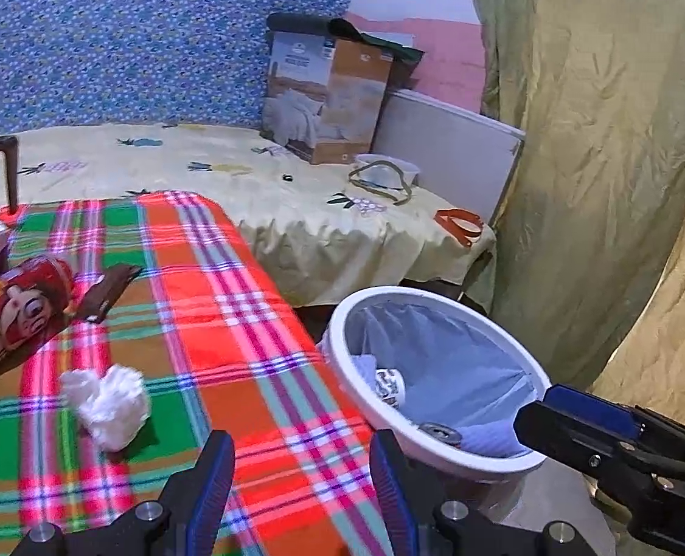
[request] how far away is point (472, 79) from the camera in this shot
[reply] Somewhere near 119.1 cm.
[request] Camera distance of point (110, 305)?
[reply] 25.1 cm.
[request] is the camera less than 10 cm away from point (63, 404)
[reply] Nope.
[request] Please report how much more distance separates the camera from point (409, 53) than from point (286, 191).
[reply] That's about 43.7 cm.
